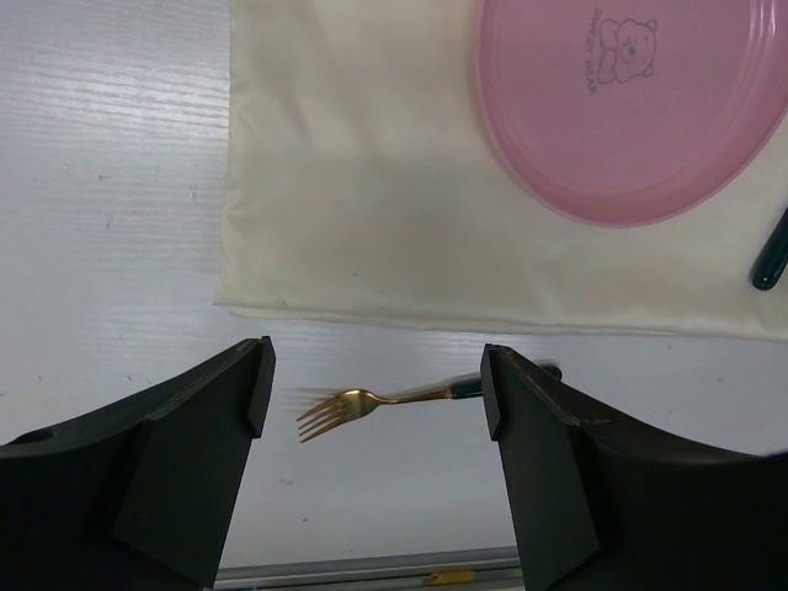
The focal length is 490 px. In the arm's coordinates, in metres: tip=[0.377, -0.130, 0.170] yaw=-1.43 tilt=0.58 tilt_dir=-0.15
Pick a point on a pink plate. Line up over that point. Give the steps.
Pink plate: pixel (628, 107)
Where the gripper would land: (338, 247)
Gap right in the image ≈ 0.174 m
Gap up in the image ≈ 0.080 m
Image right, in the arm's axes = (cos(yaw), sin(yaw)) = (cos(-1.43), sin(-1.43)) = (0.140, -0.990)
Image up, in the arm's axes = (-sin(yaw), cos(yaw)) = (0.990, 0.140)
Move = gap right × image right + gap up × image up = 0.174 × (0.140, -0.990) + 0.080 × (0.990, 0.140) = (0.104, -0.161) m
Goal = tip + move = (0.377, -0.130) + (0.104, -0.161) = (0.481, -0.291) m
Distance to move = √(0.104² + (-0.161)²) = 0.192 m
Lined up before moving (within 0.02 m)? 0.192 ≥ 0.02, so no
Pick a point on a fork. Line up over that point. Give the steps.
Fork: pixel (349, 405)
Where the gripper would land: (338, 247)
Gap right in the image ≈ 0.005 m
Gap up in the image ≈ -0.116 m
Image right, in the arm's axes = (cos(yaw), sin(yaw)) = (cos(-1.43), sin(-1.43)) = (0.140, -0.990)
Image up, in the arm's axes = (-sin(yaw), cos(yaw)) = (0.990, 0.140)
Move = gap right × image right + gap up × image up = 0.005 × (0.140, -0.990) + (-0.116) × (0.990, 0.140) = (-0.114, -0.021) m
Goal = tip + move = (0.377, -0.130) + (-0.114, -0.021) = (0.263, -0.151) m
Distance to move = √((-0.114)² + (-0.021)²) = 0.116 m
Lined up before moving (within 0.02 m)? 0.116 ≥ 0.02, so no
